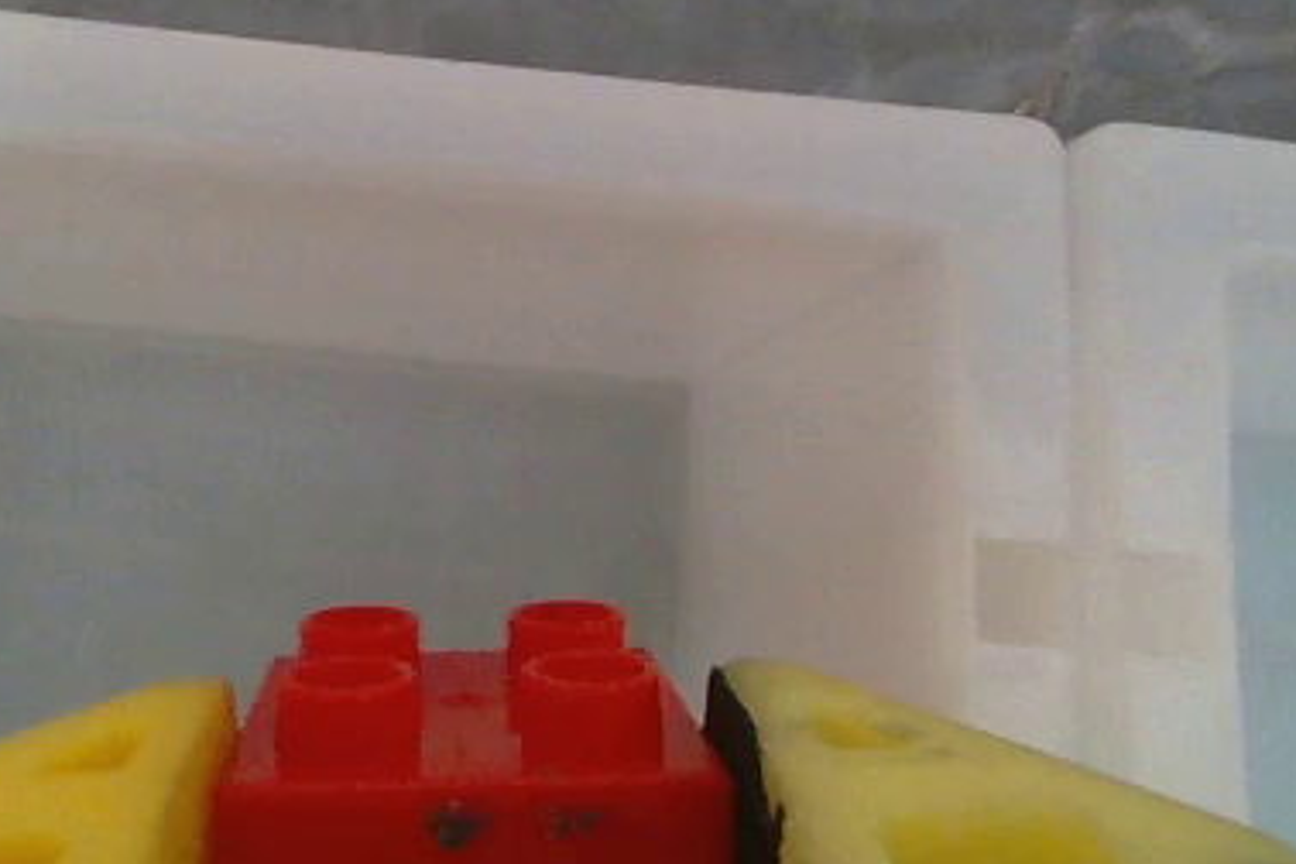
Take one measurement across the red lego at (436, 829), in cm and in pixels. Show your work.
Physical span ≈ 3.1 cm
Opposite edges: (210, 829), (728, 829)
Span in the image = 728 - 210 = 518 px
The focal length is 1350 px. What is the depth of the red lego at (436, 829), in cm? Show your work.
Distance from the camera = focal length · physical span / span in the image = 1350 · 3.1 / 518 = 8.1 cm
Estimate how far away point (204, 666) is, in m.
0.159
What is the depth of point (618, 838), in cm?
8.0
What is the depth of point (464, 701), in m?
0.095
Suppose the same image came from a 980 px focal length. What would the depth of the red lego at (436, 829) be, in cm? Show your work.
Distance from the camera = focal length · physical span / span in the image = 980 · 3.1 / 518 = 5.9 cm
